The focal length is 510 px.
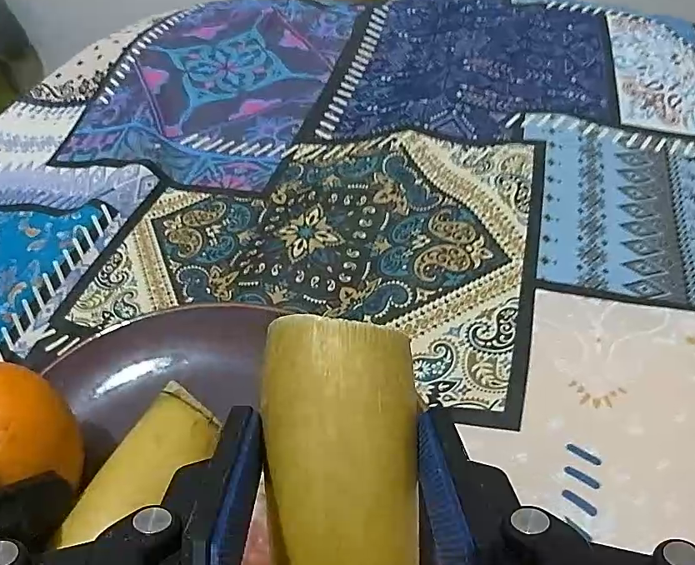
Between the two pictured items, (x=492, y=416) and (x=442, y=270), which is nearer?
(x=492, y=416)

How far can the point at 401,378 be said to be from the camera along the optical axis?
0.110 metres

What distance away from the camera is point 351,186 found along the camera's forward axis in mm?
292

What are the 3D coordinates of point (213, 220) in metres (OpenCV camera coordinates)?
(-0.081, -0.038, 0.304)

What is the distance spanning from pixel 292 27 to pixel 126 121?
0.180 m

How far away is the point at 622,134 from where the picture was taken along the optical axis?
28.9cm

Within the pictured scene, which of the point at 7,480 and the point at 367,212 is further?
the point at 367,212

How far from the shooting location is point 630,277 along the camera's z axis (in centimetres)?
23.0

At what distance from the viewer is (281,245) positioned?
26.9cm

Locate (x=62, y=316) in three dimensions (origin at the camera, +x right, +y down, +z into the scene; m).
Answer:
(-0.157, 0.018, 0.254)

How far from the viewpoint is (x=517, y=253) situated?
0.246 meters

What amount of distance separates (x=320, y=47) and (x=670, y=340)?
350mm

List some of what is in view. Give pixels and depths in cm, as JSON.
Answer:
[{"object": "yellow-green stalk", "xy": [342, 498], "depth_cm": 9.7}]

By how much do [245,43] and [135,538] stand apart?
1.428 ft

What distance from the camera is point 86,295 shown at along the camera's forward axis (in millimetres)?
266

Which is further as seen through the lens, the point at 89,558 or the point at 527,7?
the point at 527,7

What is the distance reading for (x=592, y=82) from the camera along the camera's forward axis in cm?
31.5

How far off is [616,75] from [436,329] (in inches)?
9.84
